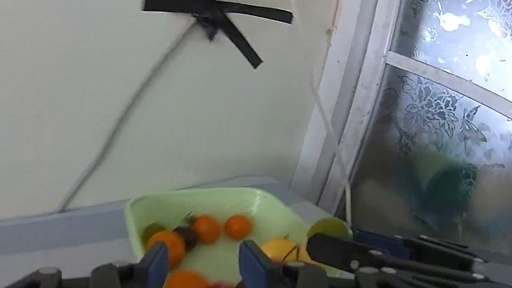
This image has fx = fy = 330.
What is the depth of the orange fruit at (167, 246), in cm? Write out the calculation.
True size ≈ 3.5 cm
Opposite edges: (154, 234), (182, 259)
Size in the image = √((182 - 154)² + (259 - 234)²) = 38 px
Distance = focal length · true size / size in the image = 330 · 3.5 / 38 = 30.4 cm
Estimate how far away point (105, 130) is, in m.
0.375
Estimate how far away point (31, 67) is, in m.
0.294
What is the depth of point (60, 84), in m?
0.320
